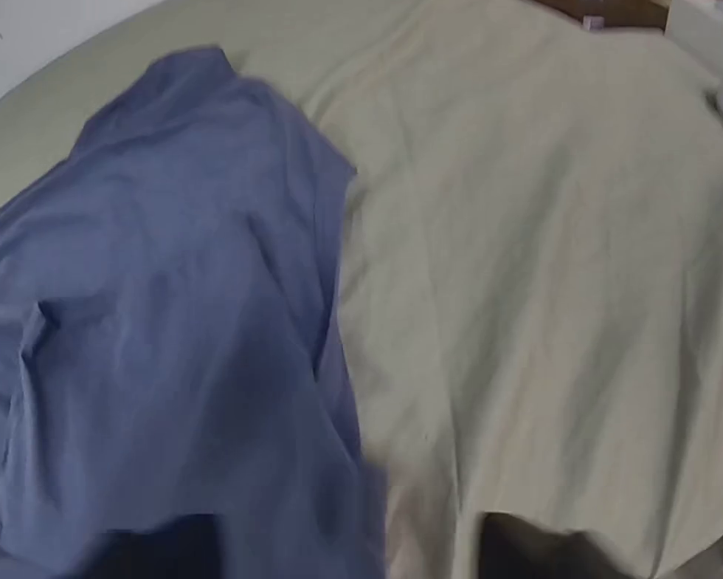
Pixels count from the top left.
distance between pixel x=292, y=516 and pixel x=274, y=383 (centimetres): 7
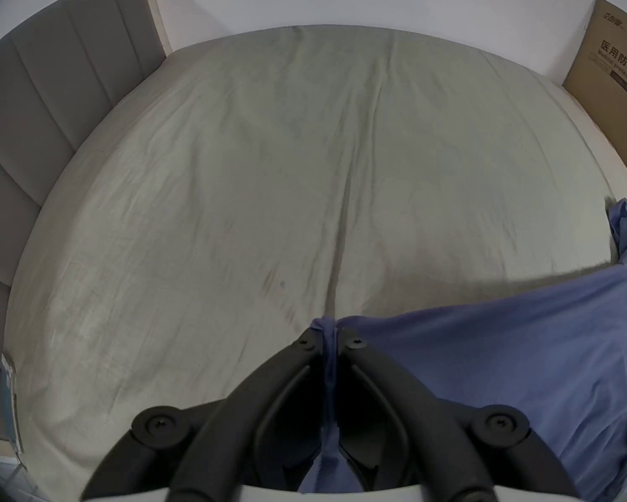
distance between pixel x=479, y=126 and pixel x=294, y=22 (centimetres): 63
